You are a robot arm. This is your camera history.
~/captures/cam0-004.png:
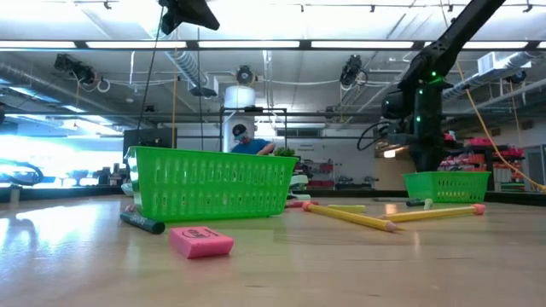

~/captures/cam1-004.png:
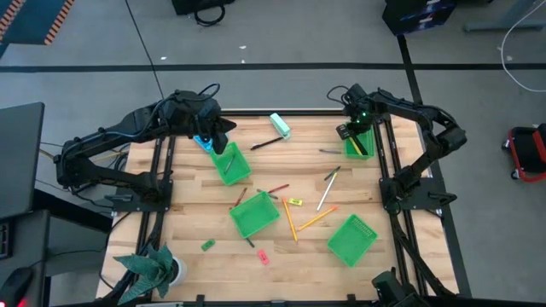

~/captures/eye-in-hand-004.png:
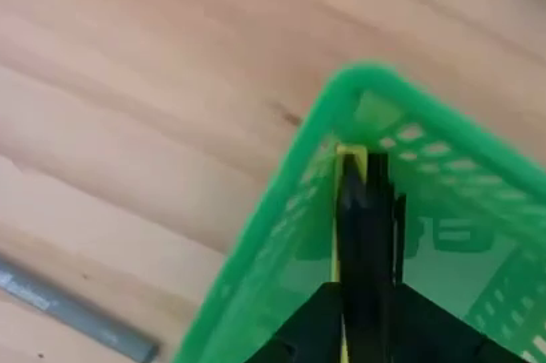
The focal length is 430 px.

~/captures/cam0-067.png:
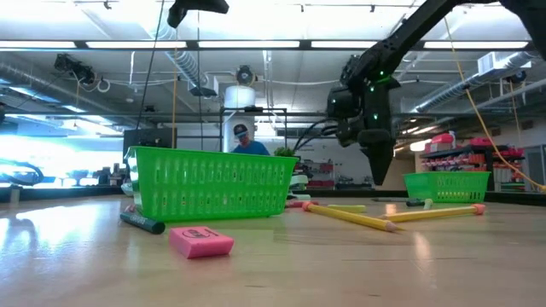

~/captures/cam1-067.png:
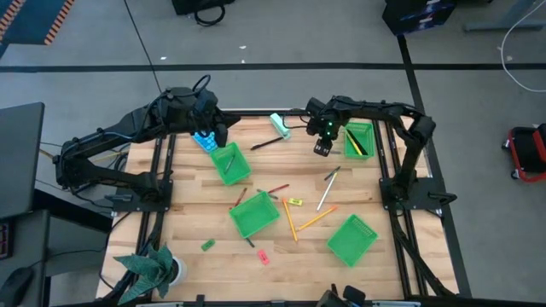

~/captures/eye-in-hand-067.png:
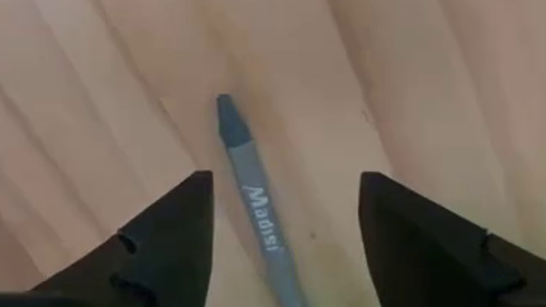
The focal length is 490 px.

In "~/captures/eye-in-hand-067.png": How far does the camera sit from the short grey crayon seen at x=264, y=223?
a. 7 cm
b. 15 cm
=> b.
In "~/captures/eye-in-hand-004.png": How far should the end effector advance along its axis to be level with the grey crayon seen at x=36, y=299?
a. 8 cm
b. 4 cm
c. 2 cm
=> b.
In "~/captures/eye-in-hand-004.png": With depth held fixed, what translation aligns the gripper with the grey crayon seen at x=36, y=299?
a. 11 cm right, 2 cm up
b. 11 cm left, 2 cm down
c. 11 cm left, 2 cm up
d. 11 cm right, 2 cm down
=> b.
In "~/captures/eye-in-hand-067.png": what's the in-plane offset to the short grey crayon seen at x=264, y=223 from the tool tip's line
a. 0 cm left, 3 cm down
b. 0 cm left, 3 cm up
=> a.
